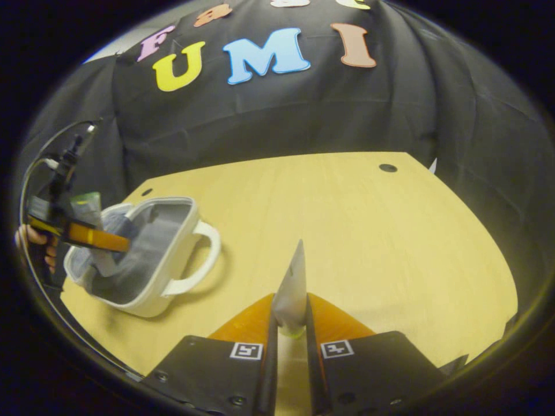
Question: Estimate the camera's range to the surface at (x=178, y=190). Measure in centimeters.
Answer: 52.9 cm

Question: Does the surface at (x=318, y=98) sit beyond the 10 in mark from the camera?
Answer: yes

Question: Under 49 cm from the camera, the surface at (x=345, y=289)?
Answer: yes

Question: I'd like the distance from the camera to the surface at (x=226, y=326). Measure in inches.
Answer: 3.2 in

